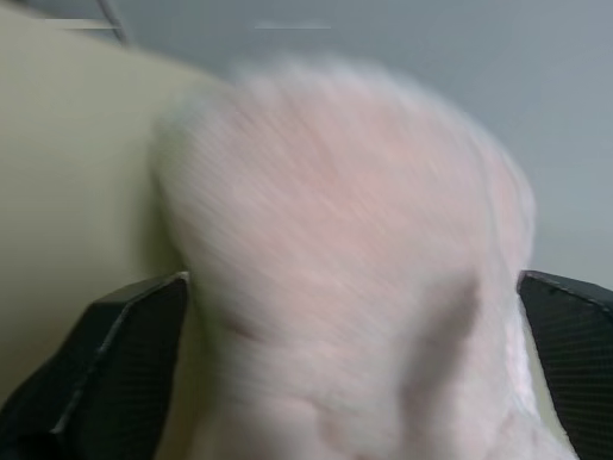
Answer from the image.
Prompt: At what distance from the camera does the towel at (336, 247) appear?
Response: 9.3 cm

Prompt: How far is the spot at (373, 386) from me, looking through this camera?
Response: 9.8 cm

Prompt: Estimate depth: the spot at (402, 198).
Response: 10.2 cm

